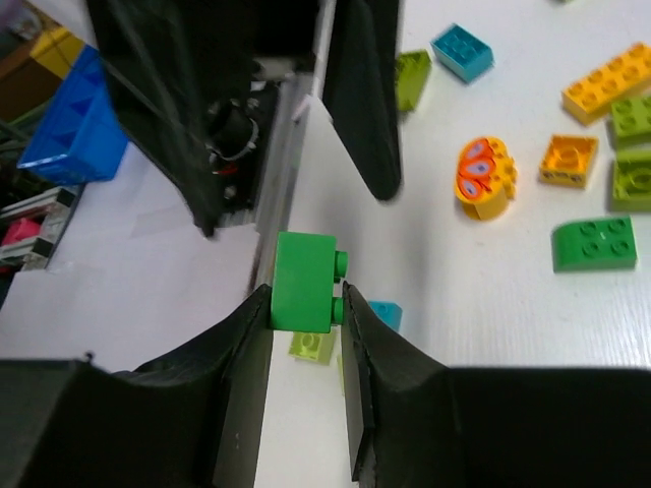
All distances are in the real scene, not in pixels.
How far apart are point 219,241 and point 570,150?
1.246ft

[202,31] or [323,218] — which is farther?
[323,218]

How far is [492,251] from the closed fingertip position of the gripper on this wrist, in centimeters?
21.9

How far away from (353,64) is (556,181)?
9.15 inches

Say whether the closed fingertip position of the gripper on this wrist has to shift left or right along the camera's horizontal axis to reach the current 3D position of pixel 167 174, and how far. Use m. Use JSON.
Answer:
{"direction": "left", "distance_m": 0.051}

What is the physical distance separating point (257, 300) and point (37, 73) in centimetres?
411.9

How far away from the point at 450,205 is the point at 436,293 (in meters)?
0.082

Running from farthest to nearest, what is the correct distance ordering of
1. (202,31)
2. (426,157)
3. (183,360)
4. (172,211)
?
(172,211)
(426,157)
(202,31)
(183,360)

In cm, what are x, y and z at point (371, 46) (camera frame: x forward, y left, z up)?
(13.8, -1.6, 7.1)

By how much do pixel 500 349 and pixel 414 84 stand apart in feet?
0.903

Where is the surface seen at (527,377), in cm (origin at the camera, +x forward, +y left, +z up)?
(3.4, -1.7, -1.1)

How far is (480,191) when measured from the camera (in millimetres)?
311

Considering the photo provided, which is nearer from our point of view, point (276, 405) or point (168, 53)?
point (168, 53)

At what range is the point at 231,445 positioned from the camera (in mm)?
75

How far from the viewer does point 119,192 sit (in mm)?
703

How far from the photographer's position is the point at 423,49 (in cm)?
42.2

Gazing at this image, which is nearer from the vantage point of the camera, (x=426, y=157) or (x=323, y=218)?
(x=426, y=157)

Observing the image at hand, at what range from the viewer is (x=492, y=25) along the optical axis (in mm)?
419

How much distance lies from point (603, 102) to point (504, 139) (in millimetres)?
77

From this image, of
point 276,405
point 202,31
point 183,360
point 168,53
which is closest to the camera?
point 183,360

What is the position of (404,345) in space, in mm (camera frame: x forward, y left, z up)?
(90, -18, -22)

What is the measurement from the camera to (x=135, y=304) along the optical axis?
53.0 cm

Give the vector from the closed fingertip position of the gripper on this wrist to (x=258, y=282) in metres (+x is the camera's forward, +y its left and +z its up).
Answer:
(0.287, 0.067, -0.019)

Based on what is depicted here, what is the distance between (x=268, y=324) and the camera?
0.122m

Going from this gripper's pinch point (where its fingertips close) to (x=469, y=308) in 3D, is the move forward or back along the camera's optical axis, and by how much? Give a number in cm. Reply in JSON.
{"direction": "forward", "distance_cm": 15.9}

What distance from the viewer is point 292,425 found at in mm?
343

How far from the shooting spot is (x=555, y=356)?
266 millimetres
